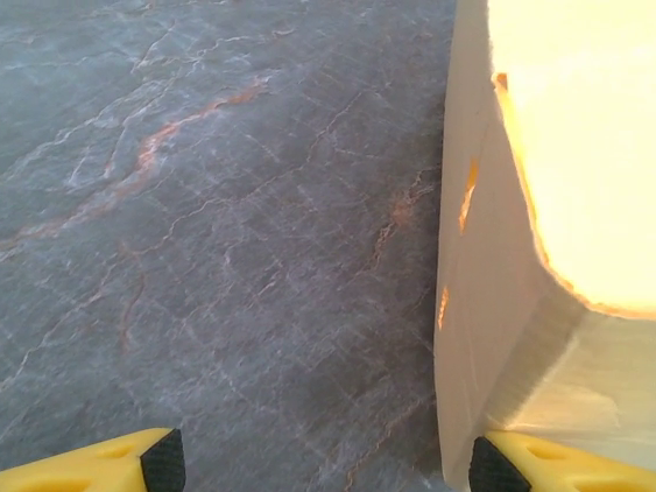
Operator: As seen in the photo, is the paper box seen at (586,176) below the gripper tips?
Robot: No.
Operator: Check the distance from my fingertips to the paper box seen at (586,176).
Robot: Roughly 6.8 centimeters.
